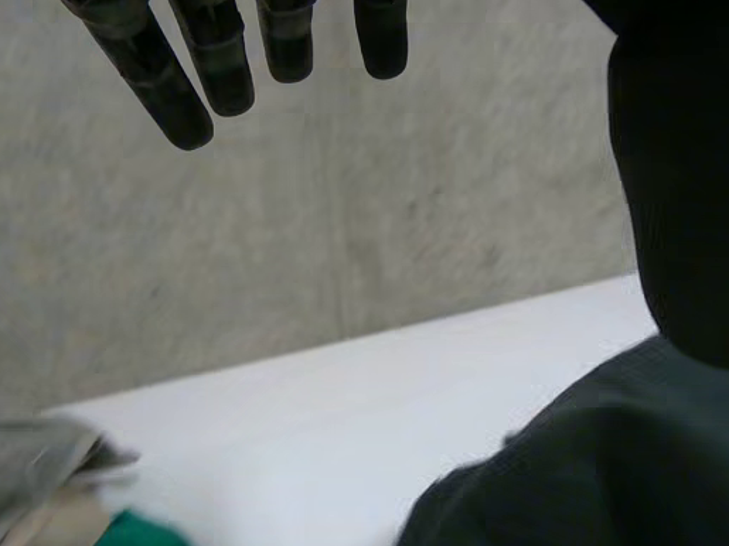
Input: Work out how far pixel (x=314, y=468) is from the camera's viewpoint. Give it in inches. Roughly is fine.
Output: 17 inches.
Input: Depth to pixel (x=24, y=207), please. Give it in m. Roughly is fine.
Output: 0.54 metres.
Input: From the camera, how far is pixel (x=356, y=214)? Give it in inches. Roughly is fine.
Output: 26 inches.
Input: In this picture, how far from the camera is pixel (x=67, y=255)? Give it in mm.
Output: 560 millimetres.
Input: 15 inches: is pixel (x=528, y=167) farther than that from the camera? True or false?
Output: True.
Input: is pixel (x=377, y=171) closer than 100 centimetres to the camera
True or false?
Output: True.
